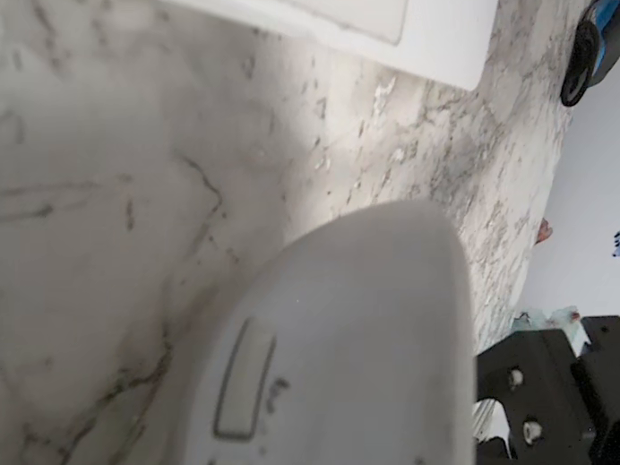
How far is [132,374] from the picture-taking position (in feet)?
0.319

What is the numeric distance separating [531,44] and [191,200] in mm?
305

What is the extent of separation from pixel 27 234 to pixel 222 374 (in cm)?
2.8

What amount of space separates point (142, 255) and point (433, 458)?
2.02 inches

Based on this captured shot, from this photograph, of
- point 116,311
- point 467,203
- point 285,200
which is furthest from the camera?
point 467,203

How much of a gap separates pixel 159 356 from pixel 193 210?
0.080 ft

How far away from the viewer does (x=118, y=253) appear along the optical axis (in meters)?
0.087

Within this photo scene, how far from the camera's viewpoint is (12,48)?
0.210 feet

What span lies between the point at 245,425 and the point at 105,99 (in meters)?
0.042

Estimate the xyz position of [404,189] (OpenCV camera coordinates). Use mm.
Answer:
(32, -13, 207)

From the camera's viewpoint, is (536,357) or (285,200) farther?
(536,357)

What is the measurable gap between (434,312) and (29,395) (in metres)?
0.054

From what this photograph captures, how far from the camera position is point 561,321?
0.799 m

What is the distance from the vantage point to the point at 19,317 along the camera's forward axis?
7.4 cm

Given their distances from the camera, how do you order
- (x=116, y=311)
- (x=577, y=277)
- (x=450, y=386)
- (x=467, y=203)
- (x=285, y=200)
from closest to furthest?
(x=450, y=386) < (x=116, y=311) < (x=285, y=200) < (x=467, y=203) < (x=577, y=277)

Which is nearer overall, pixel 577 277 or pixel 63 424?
pixel 63 424

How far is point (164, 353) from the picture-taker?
0.104m

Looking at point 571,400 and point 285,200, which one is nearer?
point 285,200

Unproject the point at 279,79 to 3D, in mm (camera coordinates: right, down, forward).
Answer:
(-6, -27, 115)

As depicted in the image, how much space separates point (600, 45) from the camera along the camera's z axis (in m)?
0.535

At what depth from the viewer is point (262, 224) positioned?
0.404 ft

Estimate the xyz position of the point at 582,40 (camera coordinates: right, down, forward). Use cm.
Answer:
(23.5, -15.4, 54.2)

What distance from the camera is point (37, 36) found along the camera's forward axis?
0.217ft
